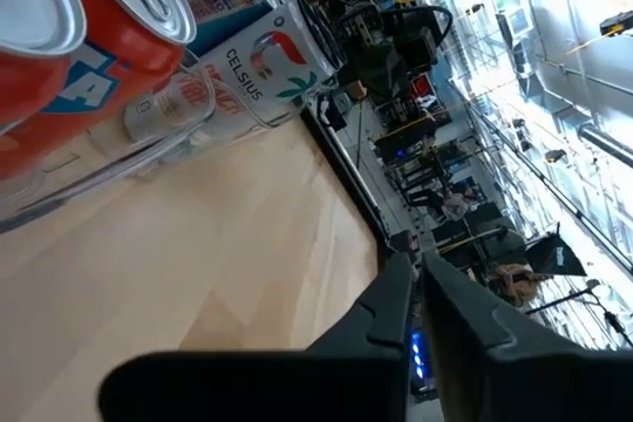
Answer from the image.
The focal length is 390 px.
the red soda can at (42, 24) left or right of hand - left
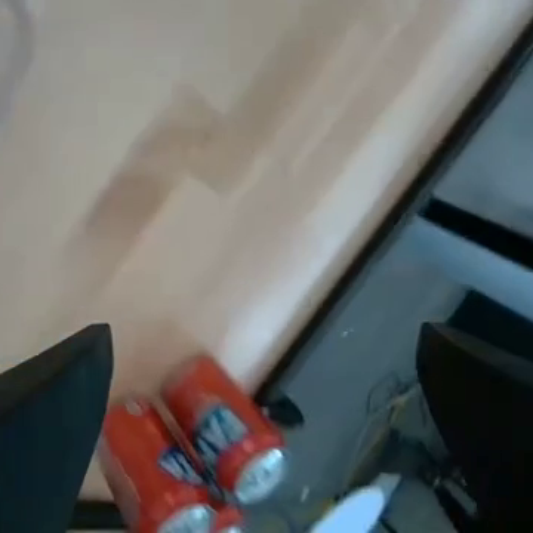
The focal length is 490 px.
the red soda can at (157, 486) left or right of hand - left
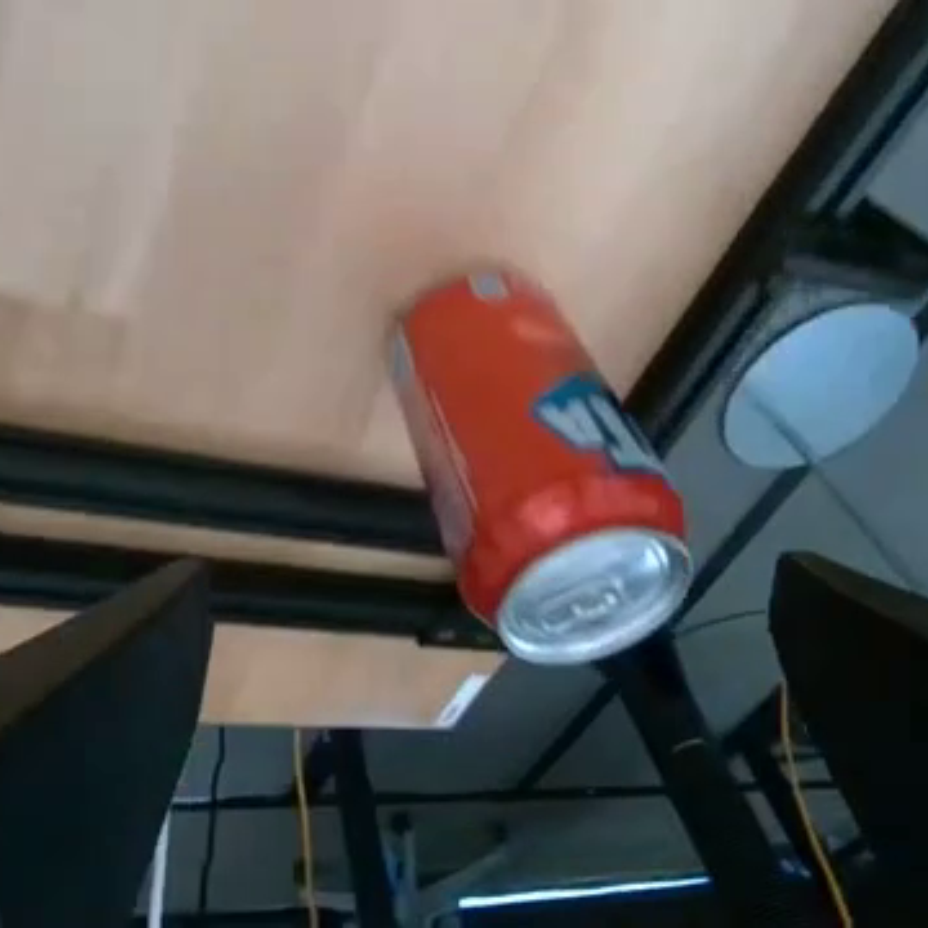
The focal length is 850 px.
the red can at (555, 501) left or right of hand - right
